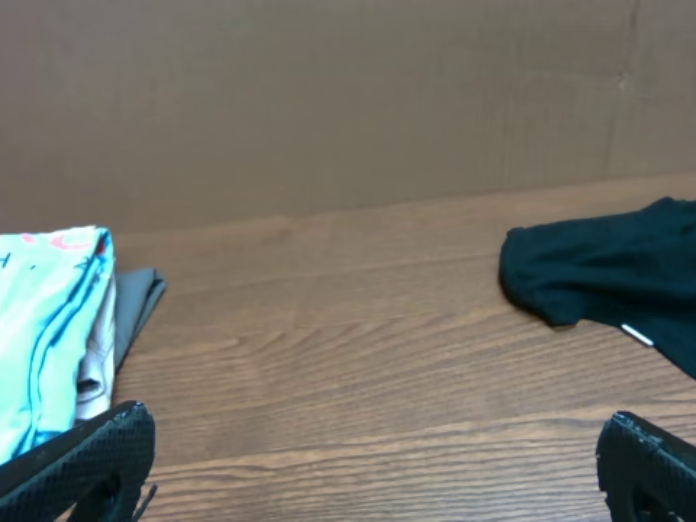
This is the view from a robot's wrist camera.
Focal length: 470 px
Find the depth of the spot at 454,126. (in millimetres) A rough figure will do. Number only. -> 570
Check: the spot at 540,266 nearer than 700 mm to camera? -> Yes
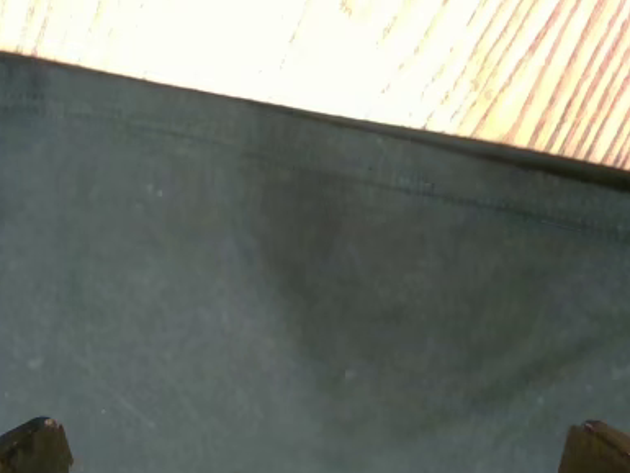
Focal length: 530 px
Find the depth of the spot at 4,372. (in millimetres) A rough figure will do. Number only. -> 235
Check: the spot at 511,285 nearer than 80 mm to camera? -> No
